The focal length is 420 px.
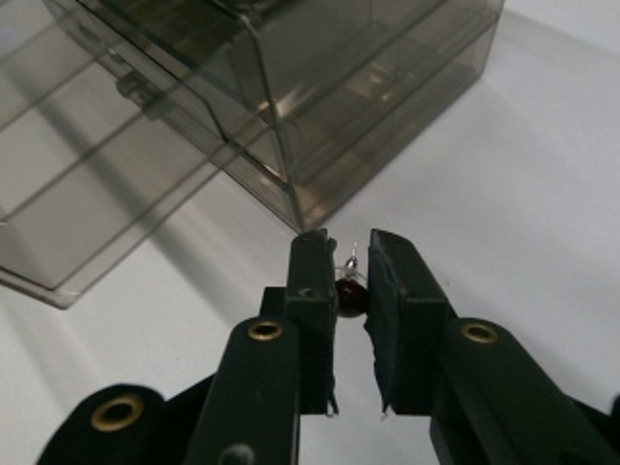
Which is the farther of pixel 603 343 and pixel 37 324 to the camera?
pixel 37 324

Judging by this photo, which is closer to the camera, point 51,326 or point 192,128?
point 192,128

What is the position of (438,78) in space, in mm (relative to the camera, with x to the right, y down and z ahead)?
(58, -69, 189)

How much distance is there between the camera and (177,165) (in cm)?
11.7

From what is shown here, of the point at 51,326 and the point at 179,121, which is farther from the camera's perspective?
the point at 51,326

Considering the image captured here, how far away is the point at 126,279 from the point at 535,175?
19.3cm

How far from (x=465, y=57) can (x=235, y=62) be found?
0.438ft

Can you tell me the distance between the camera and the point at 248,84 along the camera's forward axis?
0.114 metres

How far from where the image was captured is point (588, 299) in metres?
0.164

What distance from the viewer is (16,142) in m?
0.244

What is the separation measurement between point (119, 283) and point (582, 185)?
21.3 centimetres

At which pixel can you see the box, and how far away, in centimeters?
[303,88], 12.5 centimeters

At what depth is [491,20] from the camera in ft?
0.629

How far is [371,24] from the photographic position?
130mm

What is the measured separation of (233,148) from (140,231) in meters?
0.037

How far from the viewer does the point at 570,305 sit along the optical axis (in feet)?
0.537

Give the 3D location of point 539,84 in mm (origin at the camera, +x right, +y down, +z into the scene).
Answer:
(119, -77, 219)

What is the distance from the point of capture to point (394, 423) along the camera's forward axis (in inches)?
5.94

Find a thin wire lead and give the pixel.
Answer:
(347, 293)
